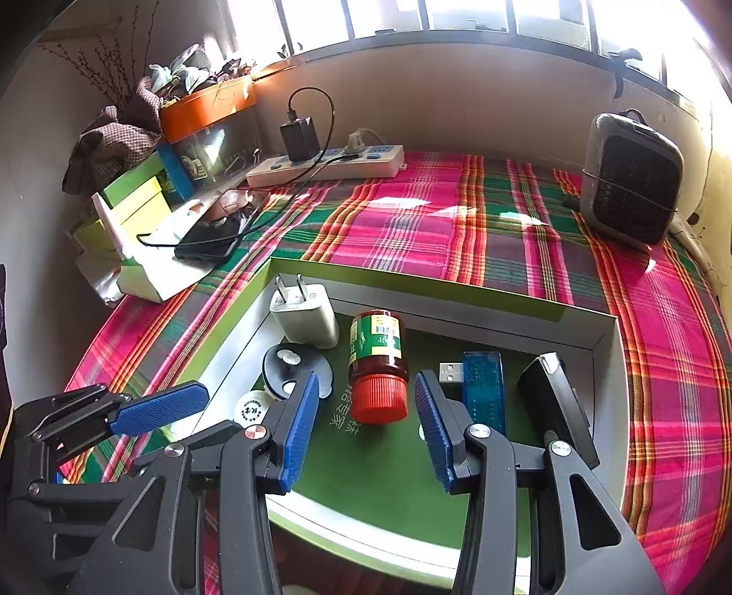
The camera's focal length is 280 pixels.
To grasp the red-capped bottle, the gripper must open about 2.9 cm.
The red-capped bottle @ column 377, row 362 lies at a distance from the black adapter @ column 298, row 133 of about 37.3 cm.
